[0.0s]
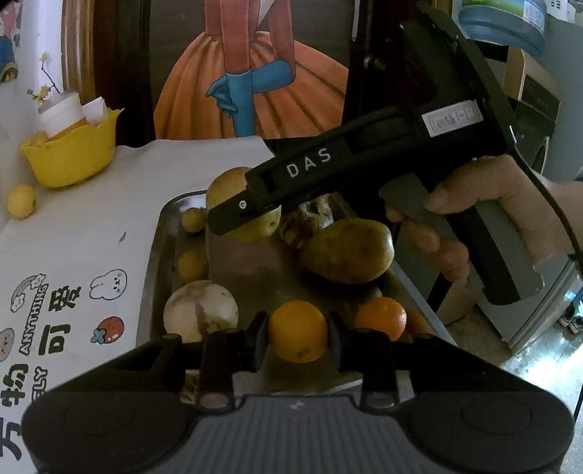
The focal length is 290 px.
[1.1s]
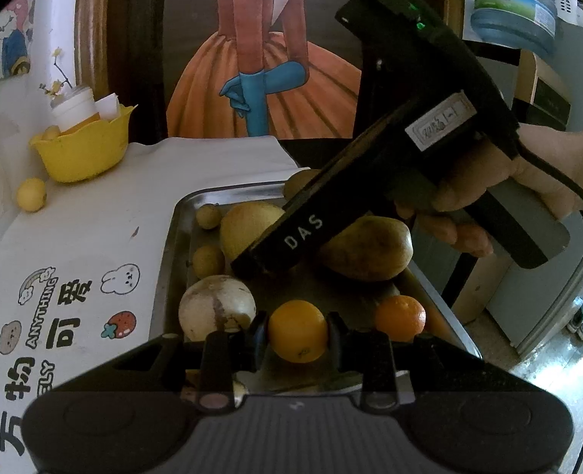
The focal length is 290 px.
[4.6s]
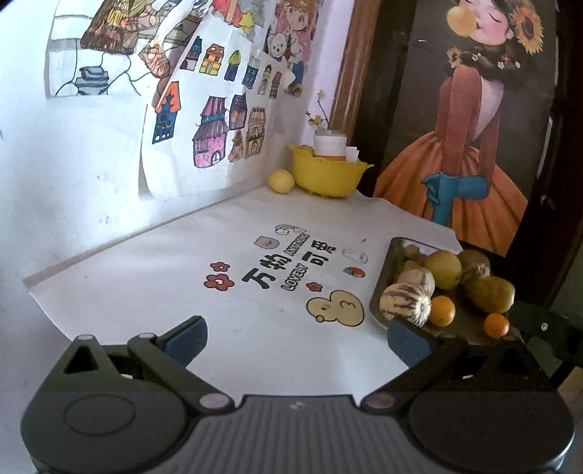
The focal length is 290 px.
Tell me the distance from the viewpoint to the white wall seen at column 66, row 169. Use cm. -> Maybe 20.4 cm.
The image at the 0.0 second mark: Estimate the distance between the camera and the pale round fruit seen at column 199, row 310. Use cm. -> Roughly 15.4 cm from the viewpoint.
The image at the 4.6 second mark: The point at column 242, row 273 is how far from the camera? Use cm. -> Its depth is about 31.2 cm.
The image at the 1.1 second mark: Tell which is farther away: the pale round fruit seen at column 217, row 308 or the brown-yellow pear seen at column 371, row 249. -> Probably the brown-yellow pear.
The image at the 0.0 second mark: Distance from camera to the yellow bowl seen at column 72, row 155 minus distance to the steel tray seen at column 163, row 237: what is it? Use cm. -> About 7.6 cm.
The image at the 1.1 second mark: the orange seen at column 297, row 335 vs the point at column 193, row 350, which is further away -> That's the orange seen at column 297, row 335.
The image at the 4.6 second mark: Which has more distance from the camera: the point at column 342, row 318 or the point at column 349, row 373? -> The point at column 342, row 318 is the farther one.
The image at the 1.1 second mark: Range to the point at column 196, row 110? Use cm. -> The point at column 196, row 110 sits about 72.6 cm away.
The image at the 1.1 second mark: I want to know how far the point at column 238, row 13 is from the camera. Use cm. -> 58.7 cm or so.
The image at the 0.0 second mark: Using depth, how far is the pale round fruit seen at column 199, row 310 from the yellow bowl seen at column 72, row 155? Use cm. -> They're about 38.6 cm apart.
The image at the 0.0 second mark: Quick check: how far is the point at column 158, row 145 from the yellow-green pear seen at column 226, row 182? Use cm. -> ~42.3 cm
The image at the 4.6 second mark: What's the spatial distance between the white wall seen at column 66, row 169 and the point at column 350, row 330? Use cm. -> ~32.2 cm
